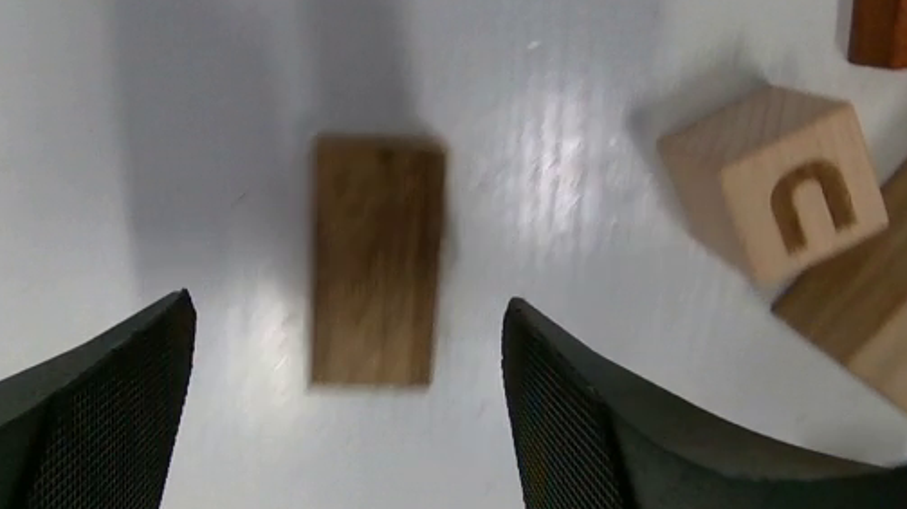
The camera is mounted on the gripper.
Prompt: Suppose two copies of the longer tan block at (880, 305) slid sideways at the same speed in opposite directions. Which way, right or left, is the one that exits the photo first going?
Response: Right

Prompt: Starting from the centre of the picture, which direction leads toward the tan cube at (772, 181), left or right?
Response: Right

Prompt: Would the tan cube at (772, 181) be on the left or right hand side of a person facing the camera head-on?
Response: Left

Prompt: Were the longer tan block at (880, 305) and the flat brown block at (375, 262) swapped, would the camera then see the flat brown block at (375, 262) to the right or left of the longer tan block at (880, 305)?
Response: Right

